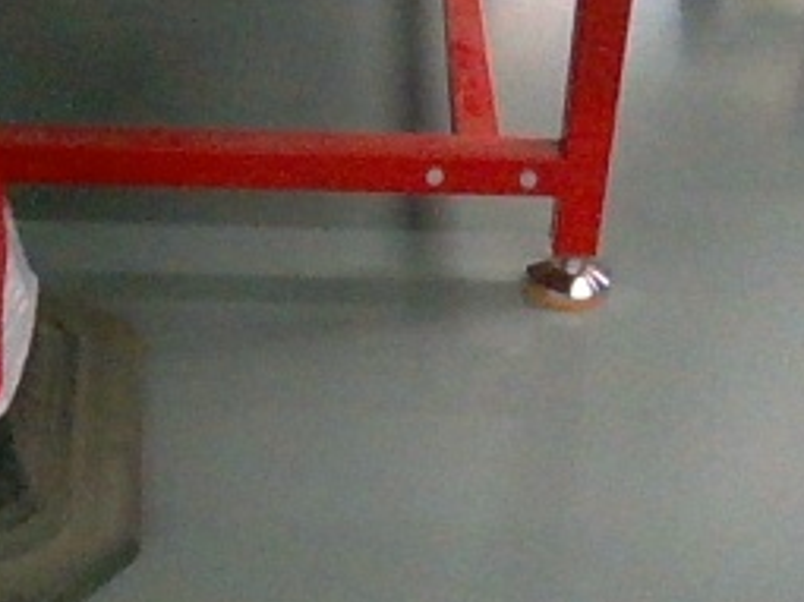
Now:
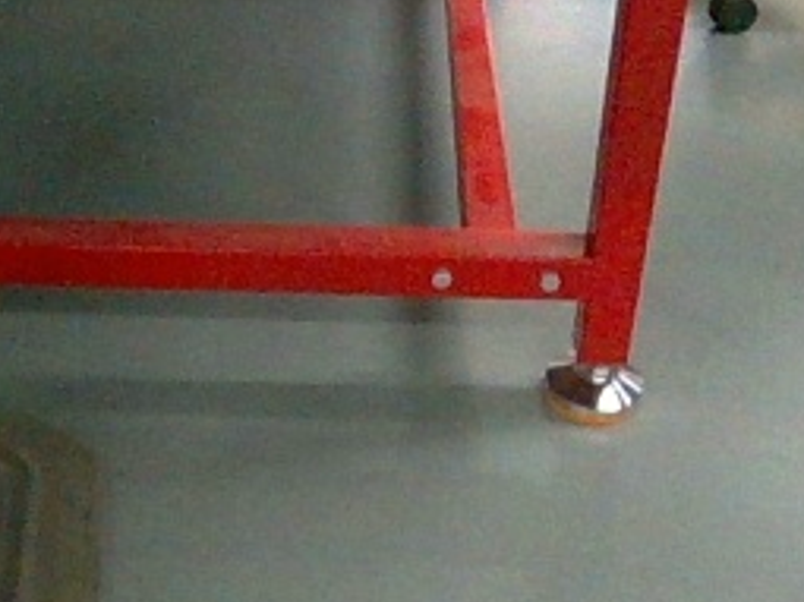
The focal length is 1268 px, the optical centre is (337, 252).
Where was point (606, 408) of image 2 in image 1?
[579, 294]
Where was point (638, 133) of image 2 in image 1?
[603, 46]
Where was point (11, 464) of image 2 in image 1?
[63, 332]
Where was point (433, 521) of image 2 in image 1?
[427, 382]
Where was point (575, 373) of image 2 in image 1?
[551, 266]
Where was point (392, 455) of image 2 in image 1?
[392, 332]
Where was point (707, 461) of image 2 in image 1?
[666, 338]
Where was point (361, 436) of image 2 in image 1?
[364, 318]
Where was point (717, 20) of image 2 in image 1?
out of view
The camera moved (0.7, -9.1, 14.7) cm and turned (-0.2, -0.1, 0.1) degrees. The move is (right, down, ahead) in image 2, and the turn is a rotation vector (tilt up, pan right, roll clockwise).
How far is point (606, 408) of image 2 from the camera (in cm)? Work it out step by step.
Same point in image 1: (579, 294)
Lens distortion: small
Without the rotation = (579, 294) rotated by (0.2, 0.1, -0.1) degrees = (581, 289)
Disparity in y = 289 - 408 = -119 px
Pixels from centre = 289 - 252 = 37 px
Depth = (focal length * move down - pixels from centre * move ahead) / disparity = (1268 * (-9.1) - 37 * 14.7) / (-119) = (-11538.8 - 543.9) / (-119) = -12082.7 / (-119) = 101.5 cm
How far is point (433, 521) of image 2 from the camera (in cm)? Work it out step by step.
Same point in image 1: (427, 382)
Lens distortion: small
Without the rotation = (427, 382) rotated by (0.2, 0.1, -0.1) degrees = (429, 377)
Disparity in y = 377 - 521 = -144 px
Pixels from centre = 377 - 252 = 125 px
Depth = (focal length * move down - pixels from centre * move ahead) / disparity = (1268 * (-9.1) - 125 * 14.7) / (-144) = (-11538.8 - 1837.5) / (-144) = -13376.3 / (-144) = 92.9 cm
